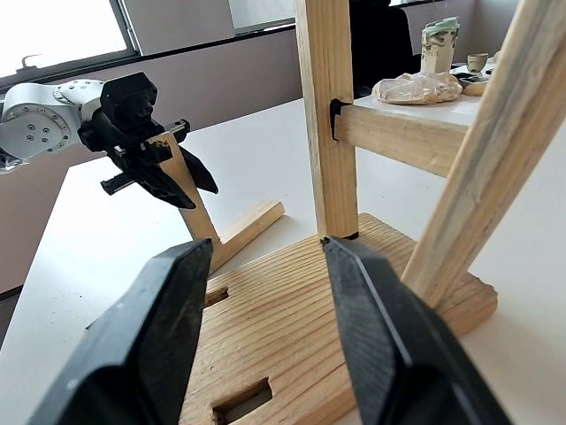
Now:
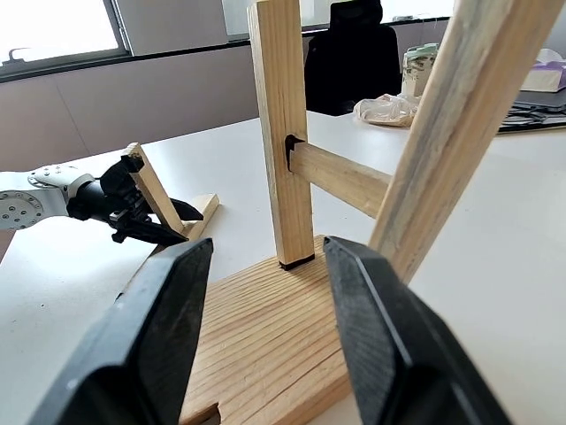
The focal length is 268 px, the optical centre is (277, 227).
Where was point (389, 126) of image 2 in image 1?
[412, 104]
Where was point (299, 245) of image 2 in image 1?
[342, 221]
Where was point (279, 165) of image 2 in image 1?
[323, 132]
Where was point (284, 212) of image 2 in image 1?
[328, 185]
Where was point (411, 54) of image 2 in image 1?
[430, 29]
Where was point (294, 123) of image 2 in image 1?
[340, 85]
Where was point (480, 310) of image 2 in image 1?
[547, 279]
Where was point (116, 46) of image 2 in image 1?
[124, 47]
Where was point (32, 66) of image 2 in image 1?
[45, 72]
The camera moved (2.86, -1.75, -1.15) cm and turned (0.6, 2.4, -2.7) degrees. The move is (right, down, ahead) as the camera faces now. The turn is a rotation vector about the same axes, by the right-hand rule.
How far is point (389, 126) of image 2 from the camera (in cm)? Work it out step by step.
Match in image 1: (412, 104)
Lens distortion: small
With the camera's turn undone = (412, 104) rotated by (-0.6, -2.4, 2.7) degrees = (403, 116)
Shift in x = 403 − 389 = 14 px
Pixels from centre = 403 − 277 = 126 px
Depth = (focal length × move right − pixels from centre × move ahead) / shift = (268 × 2.86 − 126 × (-1.15)) / 14 = (766.48 − (-144.9)) / 14 = 911.38 / 14 = 65.1 cm
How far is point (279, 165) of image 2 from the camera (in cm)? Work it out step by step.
Match in image 1: (323, 132)
Lens distortion: small
With the camera's turn undone = (323, 132) rotated by (-0.6, -2.4, 2.7) degrees = (316, 138)
Shift in x = 316 − 279 = 37 px
Pixels from centre = 316 − 277 = 39 px
Depth = (focal length × move right − pixels from centre × move ahead) / shift = (268 × 2.86 − 39 × (-1.15)) / 37 = (766.48 − (-44.85)) / 37 = 811.33 / 37 = 21.9 cm
